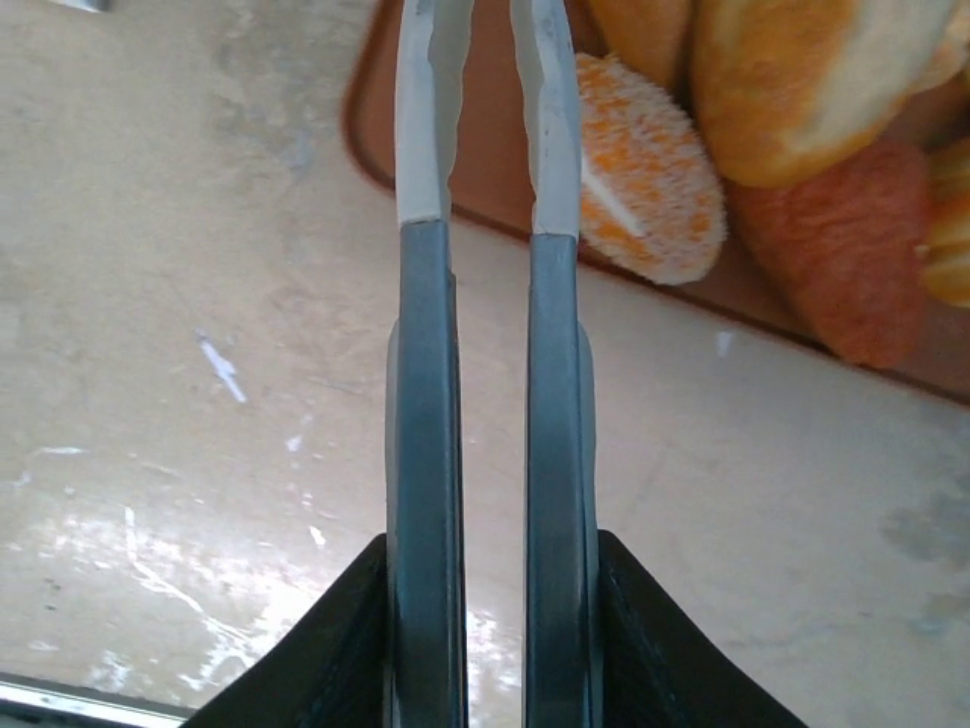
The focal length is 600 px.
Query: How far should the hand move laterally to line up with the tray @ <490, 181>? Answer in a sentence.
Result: For the fingers to line up with the tray @ <490, 181>, the hand should shift 2 millimeters to the left.
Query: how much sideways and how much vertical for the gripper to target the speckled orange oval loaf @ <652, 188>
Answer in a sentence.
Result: In the plane at right angles to the fingers, the tool must move to align with the speckled orange oval loaf @ <652, 188> by 64 millimeters to the right and 24 millimeters up.
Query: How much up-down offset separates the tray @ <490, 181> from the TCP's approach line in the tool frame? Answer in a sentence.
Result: The up/down move of the end effector in its own frame that lines it up with the tray @ <490, 181> is 18 millimeters up.
